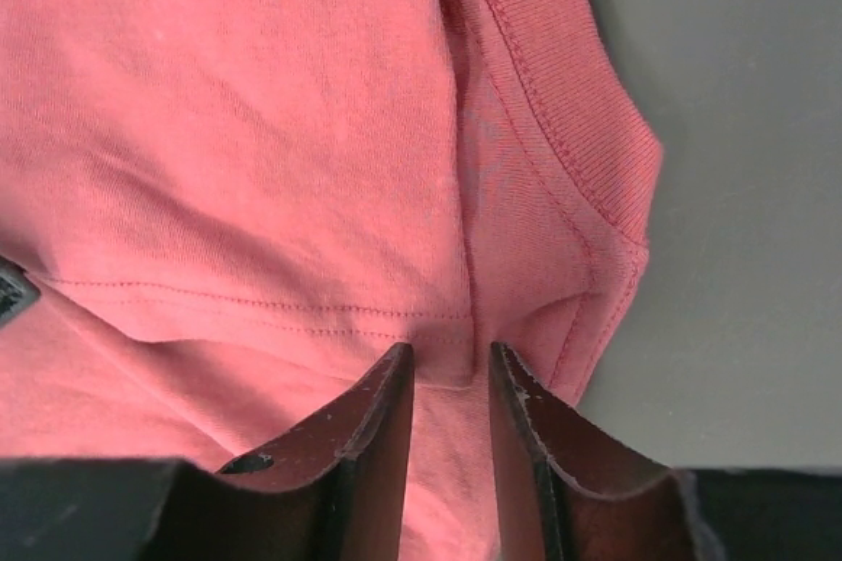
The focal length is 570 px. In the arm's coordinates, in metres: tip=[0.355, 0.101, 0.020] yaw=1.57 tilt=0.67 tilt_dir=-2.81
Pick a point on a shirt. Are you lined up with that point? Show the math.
Shirt: pixel (218, 113)
Going straight down, the gripper lands at: (449, 354)
Error right in the picture ≈ -0.061 m
Error up in the picture ≈ 0.061 m
Picture right, in the arm's axes = (cos(yaw), sin(yaw)) = (cos(1.57), sin(1.57)) = (0.001, 1.000)
Picture up, in the arm's axes = (-sin(yaw), cos(yaw)) = (-1.000, 0.001)
Move = error right × picture right + error up × picture up = -0.061 × (0.001, 1.000) + 0.061 × (-1.000, 0.001) = (-0.061, -0.061) m
New position = tip + move = (0.355, 0.101) + (-0.061, -0.061) = (0.294, 0.040) m
Length of the move = √((-0.061)² + (-0.061)²) = 0.086 m
Lined up (within 0.02 m)? 0.086 ≥ 0.02, so no
